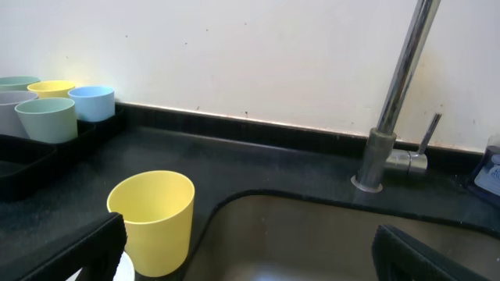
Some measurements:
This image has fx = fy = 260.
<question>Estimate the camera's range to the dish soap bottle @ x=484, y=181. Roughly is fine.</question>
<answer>I'd estimate 17 inches.</answer>
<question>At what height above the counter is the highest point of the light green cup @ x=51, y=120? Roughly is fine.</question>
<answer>Its top is 3 inches up.</answer>
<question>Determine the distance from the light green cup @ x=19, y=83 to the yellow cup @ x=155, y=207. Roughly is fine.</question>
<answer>Roughly 20 inches.</answer>
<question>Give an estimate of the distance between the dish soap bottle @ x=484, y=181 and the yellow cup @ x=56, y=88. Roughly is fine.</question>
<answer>Just about 32 inches.</answer>
